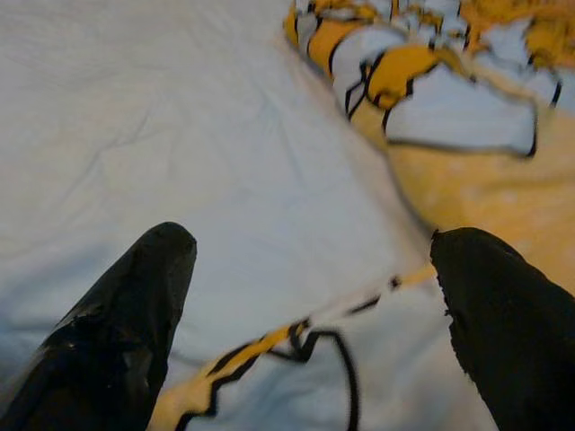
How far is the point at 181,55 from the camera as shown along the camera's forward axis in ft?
1.469

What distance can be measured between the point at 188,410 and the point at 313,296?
0.102m

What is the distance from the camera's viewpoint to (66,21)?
491 mm

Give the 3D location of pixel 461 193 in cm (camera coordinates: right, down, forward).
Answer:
(11.8, -1.3, 24.8)

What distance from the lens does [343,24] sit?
39.6 cm

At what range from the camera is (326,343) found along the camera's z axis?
0.206m

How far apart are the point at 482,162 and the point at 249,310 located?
19.3 cm

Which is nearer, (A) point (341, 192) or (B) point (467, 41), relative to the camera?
(A) point (341, 192)

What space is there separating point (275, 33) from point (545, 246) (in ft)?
1.380

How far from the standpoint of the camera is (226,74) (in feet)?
1.394

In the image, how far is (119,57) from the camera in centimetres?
43.9

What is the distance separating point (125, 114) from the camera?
1.212 ft

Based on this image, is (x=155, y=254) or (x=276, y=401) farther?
(x=276, y=401)

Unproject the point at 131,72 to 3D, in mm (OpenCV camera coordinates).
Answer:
(-181, -162, 420)

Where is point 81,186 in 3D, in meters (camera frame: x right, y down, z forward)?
(-0.175, -0.022, 0.308)

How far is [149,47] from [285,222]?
12.71 inches

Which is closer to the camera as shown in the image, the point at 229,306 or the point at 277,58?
the point at 229,306

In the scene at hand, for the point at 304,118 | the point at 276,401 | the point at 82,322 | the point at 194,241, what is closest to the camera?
the point at 82,322

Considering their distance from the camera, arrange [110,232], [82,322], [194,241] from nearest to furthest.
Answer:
[82,322] < [194,241] < [110,232]

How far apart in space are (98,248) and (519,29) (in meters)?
0.586

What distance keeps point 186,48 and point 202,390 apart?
405 millimetres

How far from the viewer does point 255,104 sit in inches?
15.28

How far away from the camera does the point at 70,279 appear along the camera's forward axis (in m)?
0.256
